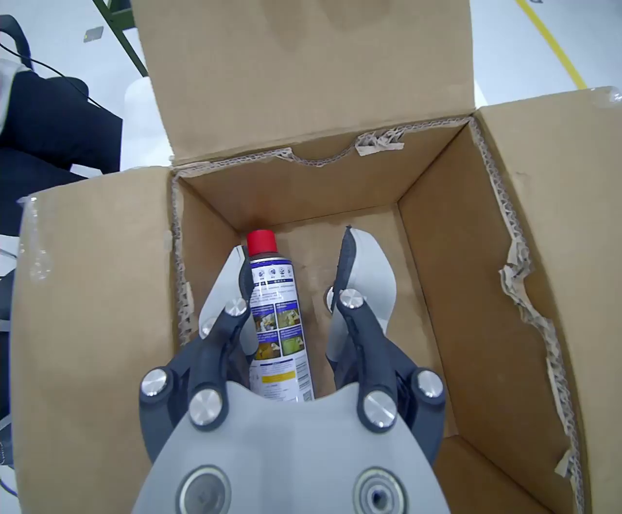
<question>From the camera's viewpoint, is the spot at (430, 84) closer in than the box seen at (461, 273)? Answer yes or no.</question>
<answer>yes</answer>
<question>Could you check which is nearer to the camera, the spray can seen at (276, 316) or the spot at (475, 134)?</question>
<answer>spot at (475, 134)</answer>
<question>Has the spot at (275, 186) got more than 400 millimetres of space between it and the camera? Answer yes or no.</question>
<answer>no</answer>
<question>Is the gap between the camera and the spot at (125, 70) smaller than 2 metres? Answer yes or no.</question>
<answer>yes</answer>
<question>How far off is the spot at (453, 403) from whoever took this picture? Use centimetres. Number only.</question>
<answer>24.7</answer>
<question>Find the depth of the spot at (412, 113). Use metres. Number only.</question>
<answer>0.156</answer>
